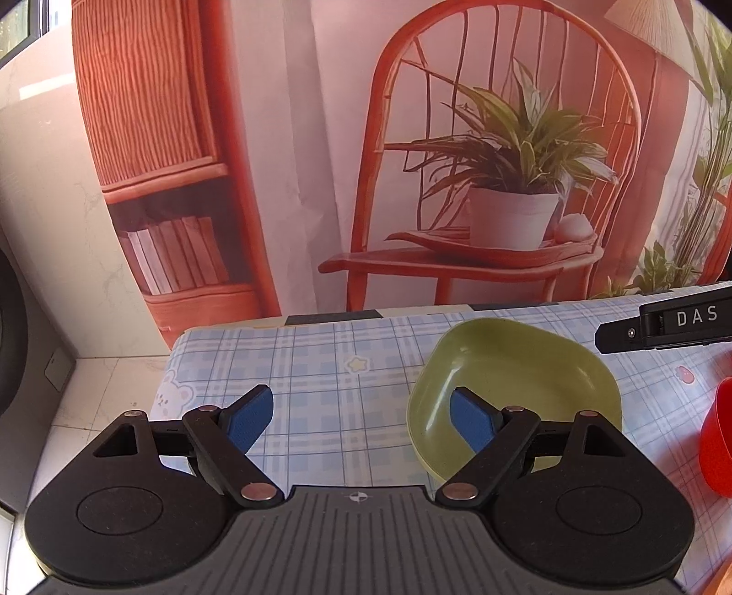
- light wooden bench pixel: no light wooden bench in this image
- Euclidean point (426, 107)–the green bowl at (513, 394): 265 mm
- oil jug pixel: oil jug not visible
